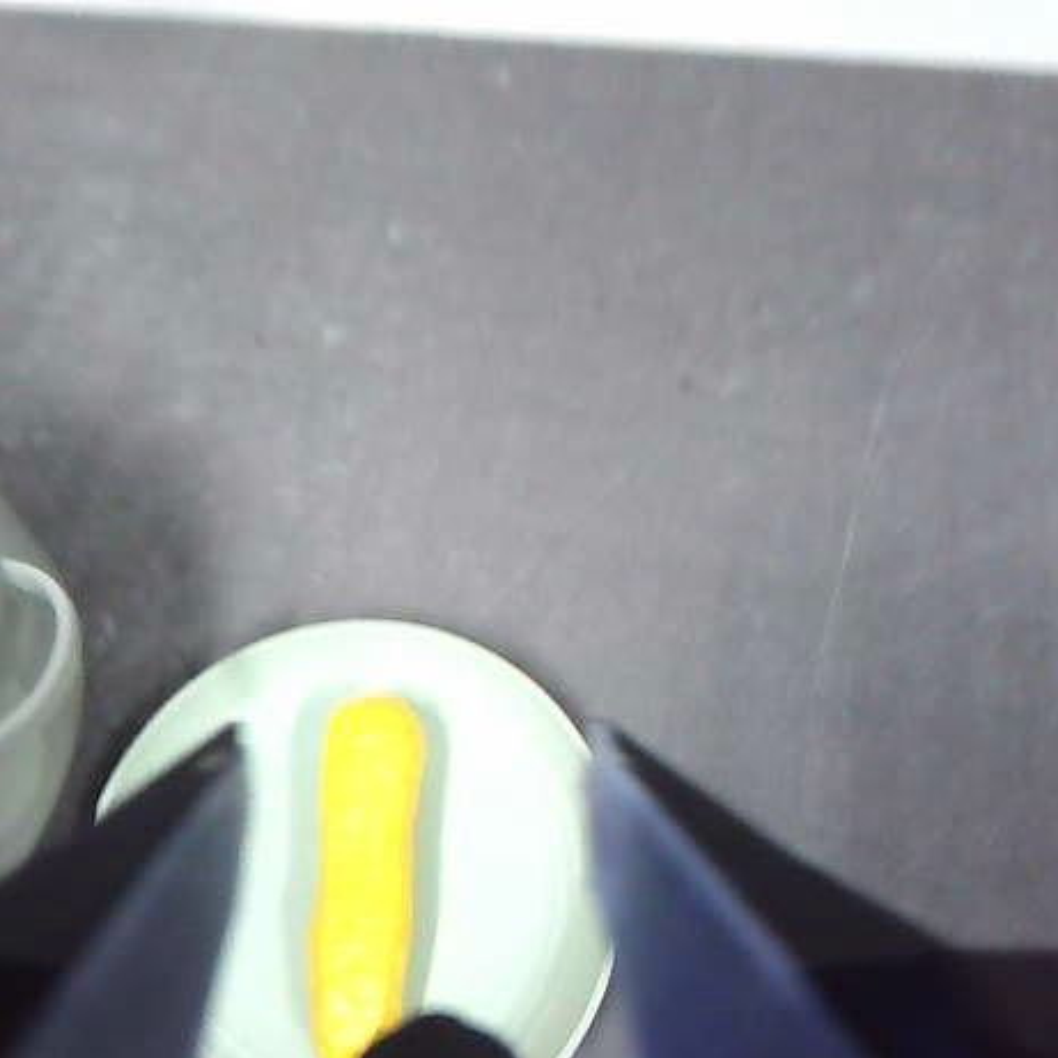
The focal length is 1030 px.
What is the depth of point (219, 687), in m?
0.42
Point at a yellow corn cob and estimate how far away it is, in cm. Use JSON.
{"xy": [372, 756], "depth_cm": 38.2}
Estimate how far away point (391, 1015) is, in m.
0.35
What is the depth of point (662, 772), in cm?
11.3
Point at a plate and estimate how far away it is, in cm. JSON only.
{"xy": [510, 951], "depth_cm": 37.8}
